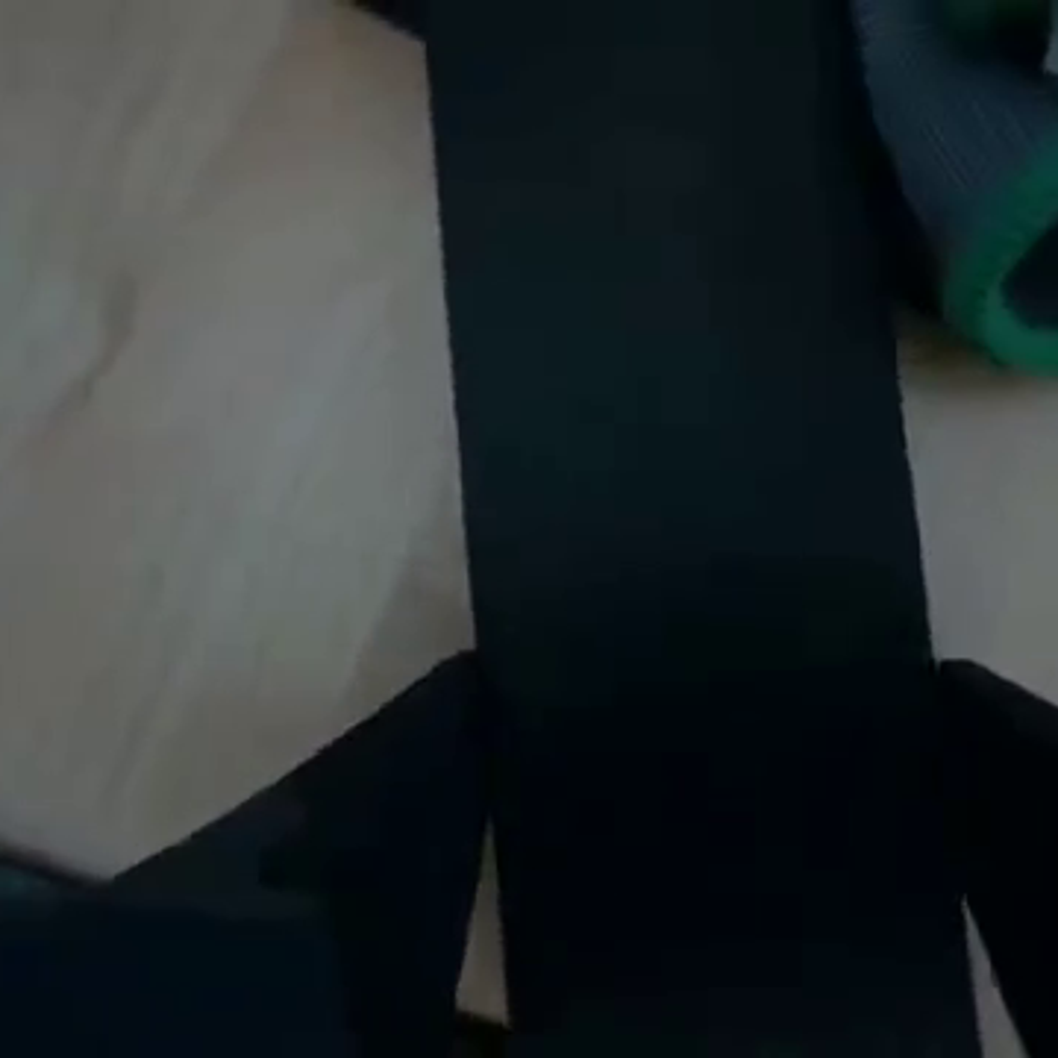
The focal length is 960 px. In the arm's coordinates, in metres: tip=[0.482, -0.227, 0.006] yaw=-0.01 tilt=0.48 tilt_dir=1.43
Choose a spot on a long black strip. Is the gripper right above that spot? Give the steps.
Long black strip: at (689, 509)
Spot straight below the gripper: (712, 693)
Gap right in the image ~ -0.003 m
Gap up in the image ~ 0.020 m
Image right, in the arm's axes = (cos(yaw), sin(yaw)) = (cos(-0.01), sin(-0.01)) = (1.000, -0.010)
Image up, in the arm's axes = (-sin(yaw), cos(yaw)) = (0.010, 1.000)
Move = gap right * image right + gap up * image up = -0.003 * (1.000, -0.010) + 0.020 * (0.010, 1.000) = (-0.003, 0.020) m
Goal = tip + move = (0.482, -0.227) + (-0.003, 0.020) = (0.479, -0.207) m
Length of the move = sqrt((-0.003)**2 + 0.020**2) = 0.02022 m
Lined up (within 0.02 m)? 0.02022 >= 0.02, so no
